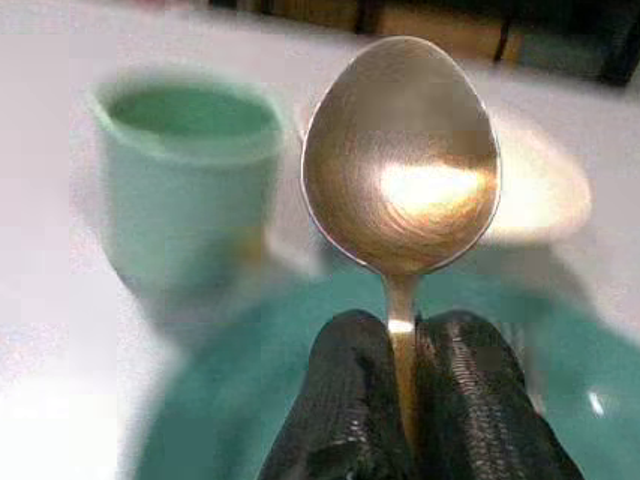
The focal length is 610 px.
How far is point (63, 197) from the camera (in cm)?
31.8
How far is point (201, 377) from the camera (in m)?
0.21
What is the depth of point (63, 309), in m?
0.26
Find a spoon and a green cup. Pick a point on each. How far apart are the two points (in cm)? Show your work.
Spoon: pixel (402, 155), depth ≈ 12.5 cm
Green cup: pixel (165, 230), depth ≈ 25.2 cm
Difference across the image ≈ 8.8 cm
Depth difference = 25.2 − 12.5 = 12.7 cm
Total distance = √(difference across the image² + depth difference²) = √(8.8² + 12.7²) = 15.5 cm
